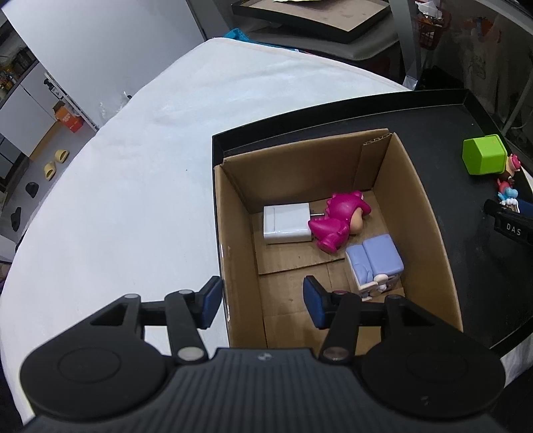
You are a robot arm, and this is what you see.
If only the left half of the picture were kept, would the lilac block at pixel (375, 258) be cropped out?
yes
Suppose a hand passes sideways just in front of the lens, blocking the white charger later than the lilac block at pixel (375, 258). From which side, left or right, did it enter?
right
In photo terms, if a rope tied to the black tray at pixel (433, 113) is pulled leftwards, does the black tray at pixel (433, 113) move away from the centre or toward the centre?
toward the centre
